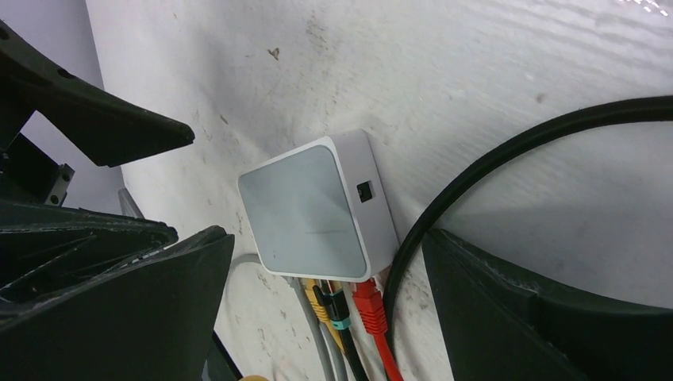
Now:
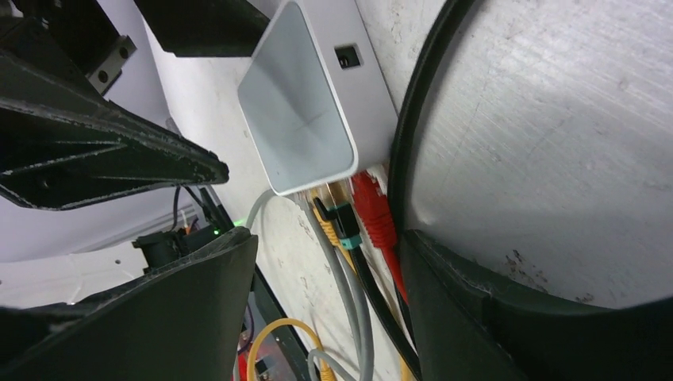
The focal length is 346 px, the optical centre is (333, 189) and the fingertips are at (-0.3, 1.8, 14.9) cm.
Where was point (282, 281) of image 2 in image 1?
[239, 336]
